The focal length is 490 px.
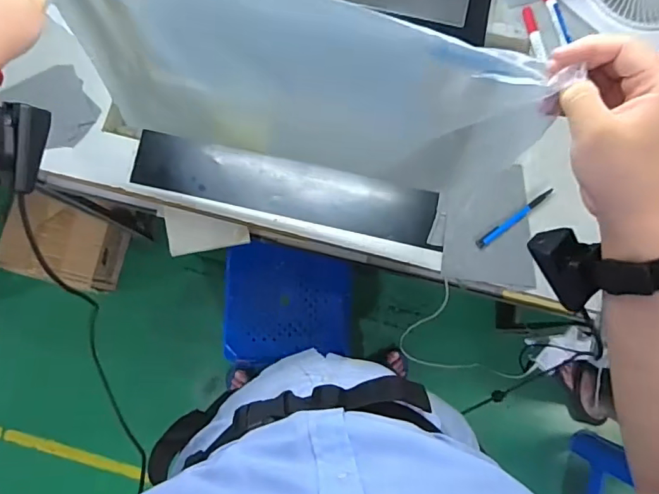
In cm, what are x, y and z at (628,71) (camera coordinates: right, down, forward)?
(19.4, -11.3, 33.3)

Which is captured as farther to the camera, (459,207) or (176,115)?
(459,207)

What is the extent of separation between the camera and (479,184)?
75.2cm

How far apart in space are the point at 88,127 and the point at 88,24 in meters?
0.32

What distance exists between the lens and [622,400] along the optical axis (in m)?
0.39

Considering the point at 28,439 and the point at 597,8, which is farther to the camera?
the point at 28,439

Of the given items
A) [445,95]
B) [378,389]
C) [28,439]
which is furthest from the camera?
[28,439]

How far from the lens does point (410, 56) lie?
38.0 cm

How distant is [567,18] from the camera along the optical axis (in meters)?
0.81

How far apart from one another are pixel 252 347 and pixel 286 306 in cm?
12.2

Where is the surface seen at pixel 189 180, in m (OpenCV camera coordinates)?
(-0.216, -0.101, 0.748)

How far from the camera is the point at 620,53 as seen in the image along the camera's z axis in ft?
1.09

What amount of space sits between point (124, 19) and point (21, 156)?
16.1 cm

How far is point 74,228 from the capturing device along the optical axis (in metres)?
1.38

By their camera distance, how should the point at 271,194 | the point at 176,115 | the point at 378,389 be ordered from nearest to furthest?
the point at 378,389, the point at 176,115, the point at 271,194

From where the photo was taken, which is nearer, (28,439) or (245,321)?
(245,321)

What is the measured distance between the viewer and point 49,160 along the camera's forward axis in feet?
2.37

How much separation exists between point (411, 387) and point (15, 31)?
1.417 ft

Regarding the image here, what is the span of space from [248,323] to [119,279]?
62.4 centimetres

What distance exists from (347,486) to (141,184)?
22.85 inches

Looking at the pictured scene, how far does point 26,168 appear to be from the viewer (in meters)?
0.39

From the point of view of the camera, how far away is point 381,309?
151.2cm

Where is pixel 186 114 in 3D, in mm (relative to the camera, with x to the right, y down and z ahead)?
(-161, -148, 552)
